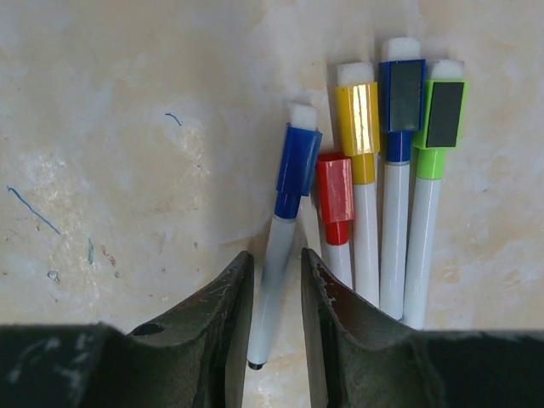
Gripper needs to go left or right to reach the thin white pen barrel @ (x=427, y=187)?
1. left 2. right
-> 2
Range to the red cap @ (x=332, y=161)?
1. 12.7 cm 2. 22.7 cm
-> 1
Along the tool's pointing axis, how far past the tip is the thin white pen barrel @ (x=427, y=187)?
-> 1.2 cm
which way to nudge the arm for the red cap @ (x=332, y=161), left or right
1. left 2. right
-> 2
